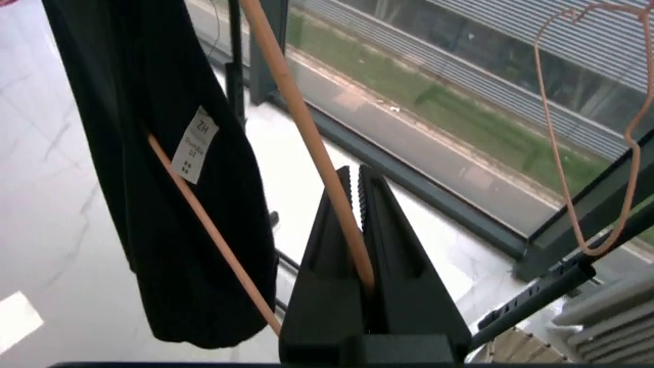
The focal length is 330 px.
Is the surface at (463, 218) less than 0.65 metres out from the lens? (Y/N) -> N.
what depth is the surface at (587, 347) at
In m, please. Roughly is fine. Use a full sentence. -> The camera depth at the surface at (587, 347) is 1.2 metres.
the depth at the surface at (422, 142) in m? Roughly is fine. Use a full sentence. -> In camera coordinates, the surface at (422, 142) has a depth of 1.5 metres.
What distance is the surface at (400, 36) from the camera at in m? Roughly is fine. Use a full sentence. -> The distance between the lens and the surface at (400, 36) is 1.3 metres.
